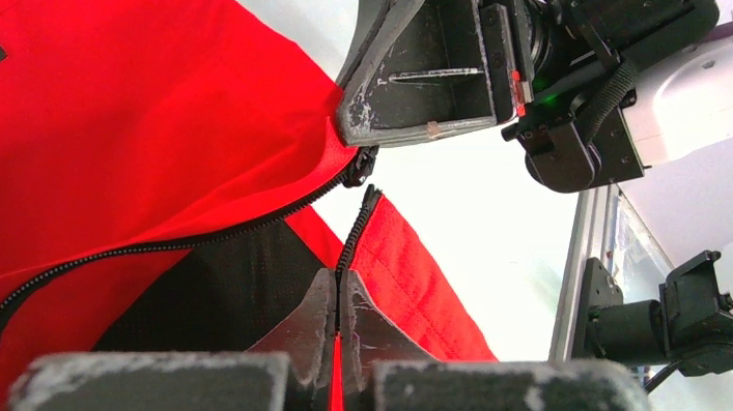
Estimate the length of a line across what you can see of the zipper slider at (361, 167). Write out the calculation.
Actual size ≈ 1.8 cm
Edge pixels: (352, 186), (372, 146)
Size in pixels = √((372 - 352)² + (186 - 146)²) = 45 px
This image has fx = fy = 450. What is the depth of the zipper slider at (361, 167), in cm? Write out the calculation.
Distance from the camera = focal length · actual size / size in pixels = 450 · 1.8 / 45 = 18.0 cm
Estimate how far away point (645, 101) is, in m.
0.258
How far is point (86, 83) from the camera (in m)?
0.222
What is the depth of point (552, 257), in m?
0.495
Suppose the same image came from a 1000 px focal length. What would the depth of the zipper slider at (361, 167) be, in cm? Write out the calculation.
Distance from the camera = focal length · actual size / size in pixels = 1000 · 1.8 / 45 = 40.0 cm
